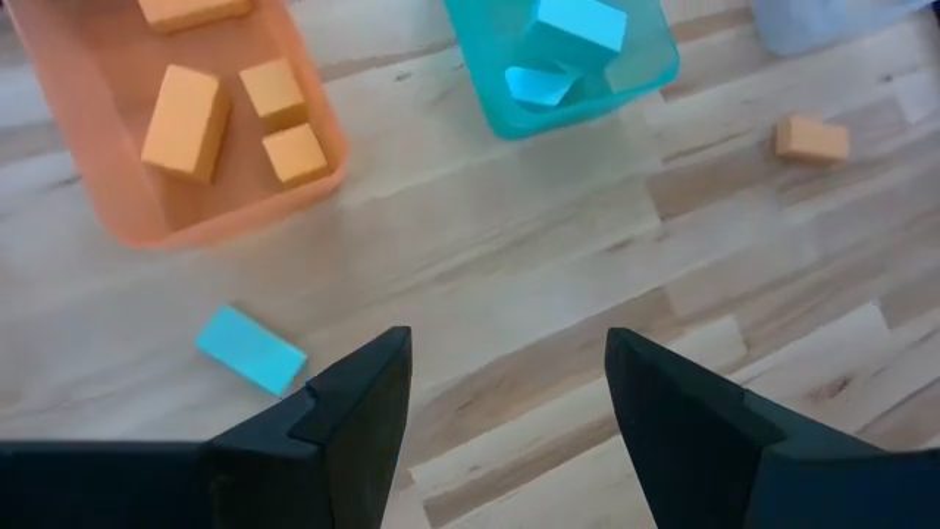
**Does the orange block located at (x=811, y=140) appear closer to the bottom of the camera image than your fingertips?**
no

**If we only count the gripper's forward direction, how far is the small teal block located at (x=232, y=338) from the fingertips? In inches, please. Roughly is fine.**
6 inches

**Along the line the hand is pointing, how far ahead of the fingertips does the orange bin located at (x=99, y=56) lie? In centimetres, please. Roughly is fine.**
23 centimetres

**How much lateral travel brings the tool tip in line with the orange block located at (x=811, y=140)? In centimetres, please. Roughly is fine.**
27 centimetres to the right

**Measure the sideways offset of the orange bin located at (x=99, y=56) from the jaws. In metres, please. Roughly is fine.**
0.25 metres to the left

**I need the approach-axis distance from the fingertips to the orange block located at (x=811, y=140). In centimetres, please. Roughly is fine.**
31 centimetres

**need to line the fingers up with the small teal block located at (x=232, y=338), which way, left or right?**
left

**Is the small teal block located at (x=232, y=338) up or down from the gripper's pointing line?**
down

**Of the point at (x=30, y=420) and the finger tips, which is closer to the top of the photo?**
the finger tips

